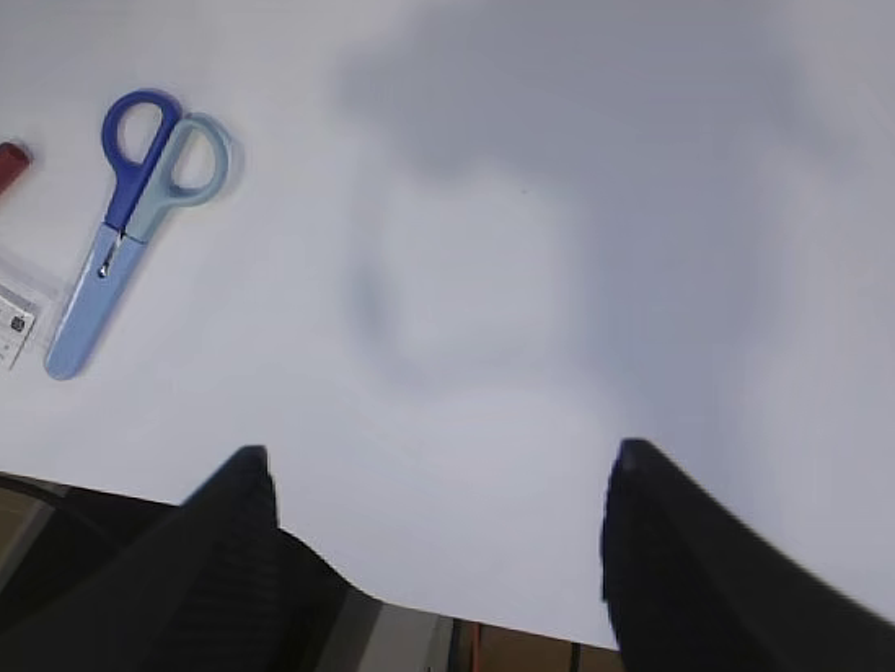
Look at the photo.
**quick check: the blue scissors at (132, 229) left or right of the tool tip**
Left

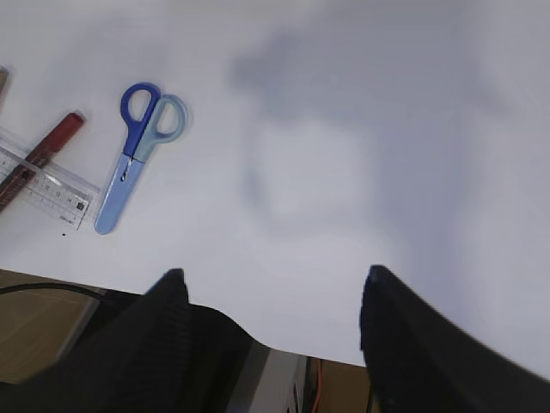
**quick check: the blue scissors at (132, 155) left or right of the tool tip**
Left

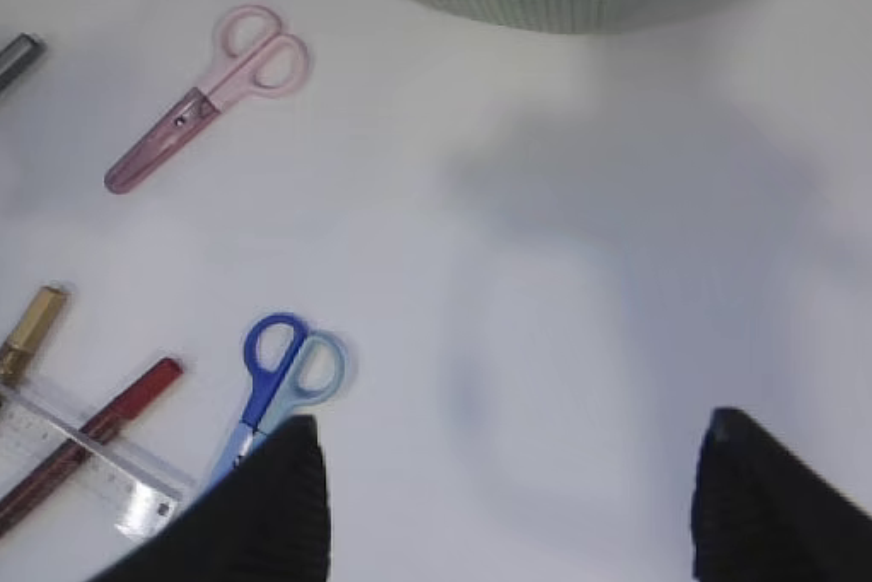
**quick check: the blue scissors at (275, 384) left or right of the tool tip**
Left

